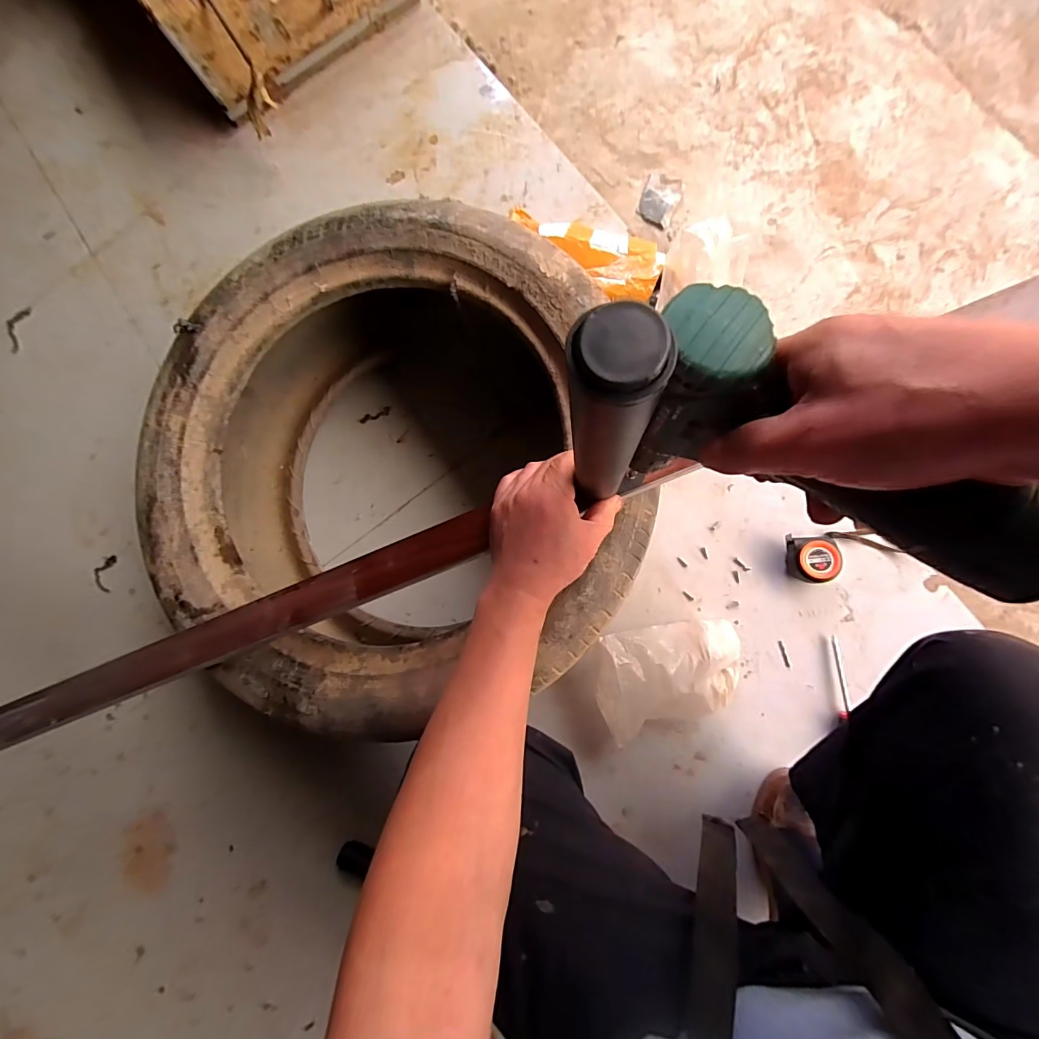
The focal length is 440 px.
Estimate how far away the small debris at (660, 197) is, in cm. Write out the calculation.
Opposite edges: (669, 177), (649, 223)
True span: about 9.4 cm
Apparent span = sqrt((669 - 649)^2 + (223 - 177)^2) = 50 px
Distance from the camera = focal length * true span / apparent span = 440 * 9.4 / 50 = 82.7 cm
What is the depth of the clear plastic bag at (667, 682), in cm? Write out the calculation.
Opposite edges: (595, 680), (739, 679)
True span: about 19.4 cm
Apparent span = sqrt((739 - 595)^2 + (680 - 679)^2) = 144 px
Distance from the camera = focal length * true span / apparent span = 440 * 19.4 / 144 = 59.3 cm
